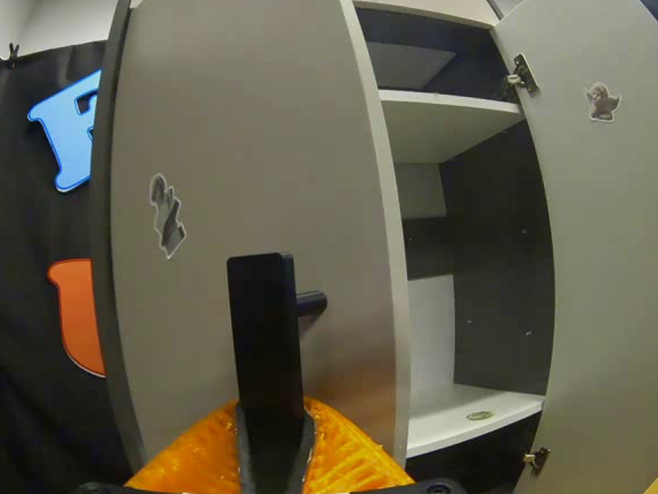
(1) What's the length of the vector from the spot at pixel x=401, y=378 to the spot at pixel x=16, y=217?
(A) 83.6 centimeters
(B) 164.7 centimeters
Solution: A
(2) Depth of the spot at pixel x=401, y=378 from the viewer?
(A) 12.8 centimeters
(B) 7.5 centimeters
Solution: A
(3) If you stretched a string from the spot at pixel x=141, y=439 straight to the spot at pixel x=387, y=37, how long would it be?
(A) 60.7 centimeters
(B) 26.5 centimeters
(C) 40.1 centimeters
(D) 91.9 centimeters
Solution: A
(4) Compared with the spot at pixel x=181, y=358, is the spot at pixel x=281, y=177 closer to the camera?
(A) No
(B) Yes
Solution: B
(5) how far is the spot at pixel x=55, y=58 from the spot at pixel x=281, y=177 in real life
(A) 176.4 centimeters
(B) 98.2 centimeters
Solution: B
